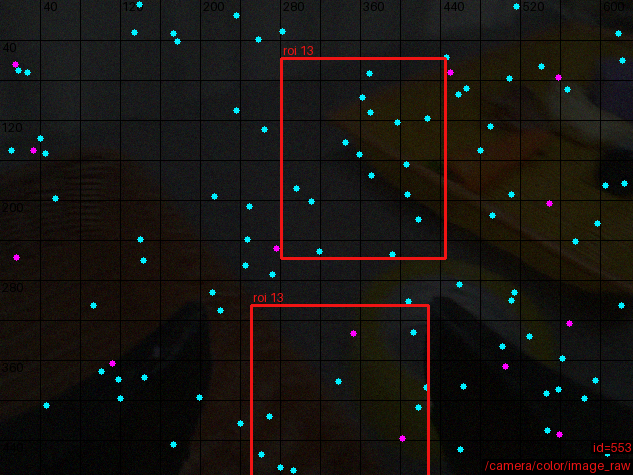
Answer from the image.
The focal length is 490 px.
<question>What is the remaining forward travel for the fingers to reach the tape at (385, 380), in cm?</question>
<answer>about 10.9 cm</answer>
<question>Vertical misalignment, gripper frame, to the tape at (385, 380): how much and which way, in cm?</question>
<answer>down by 9.5 cm</answer>
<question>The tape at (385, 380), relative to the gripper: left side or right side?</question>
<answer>right</answer>
